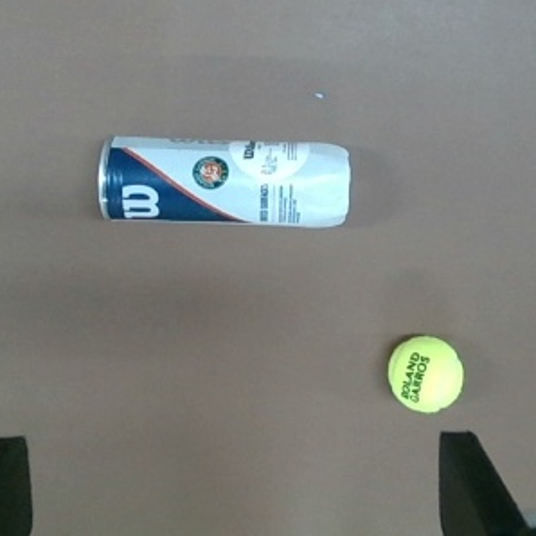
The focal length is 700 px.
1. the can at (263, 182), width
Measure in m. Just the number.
0.069
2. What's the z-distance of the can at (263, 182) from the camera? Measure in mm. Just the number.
584
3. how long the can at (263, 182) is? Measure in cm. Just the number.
20.8
